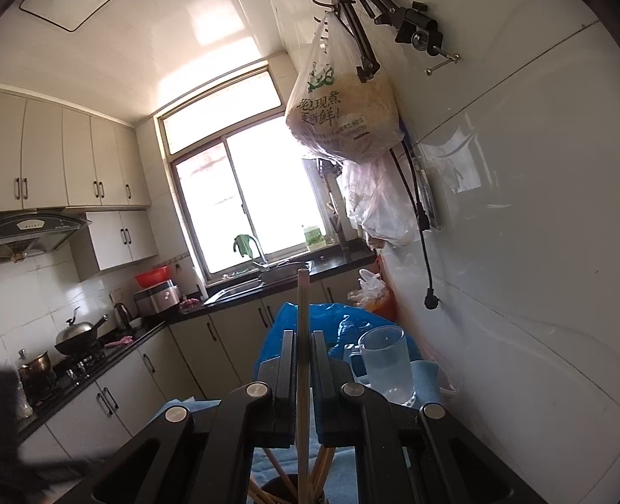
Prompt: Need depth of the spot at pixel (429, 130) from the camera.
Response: 0.37 meters

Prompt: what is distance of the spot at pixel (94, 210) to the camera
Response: 1.35 meters

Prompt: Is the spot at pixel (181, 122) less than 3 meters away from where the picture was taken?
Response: yes

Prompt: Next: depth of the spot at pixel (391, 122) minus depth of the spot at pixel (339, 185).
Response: -1.30 meters

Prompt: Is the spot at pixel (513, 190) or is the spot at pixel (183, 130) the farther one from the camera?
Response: the spot at pixel (183, 130)

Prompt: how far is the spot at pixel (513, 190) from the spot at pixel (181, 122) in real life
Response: 2.57 meters

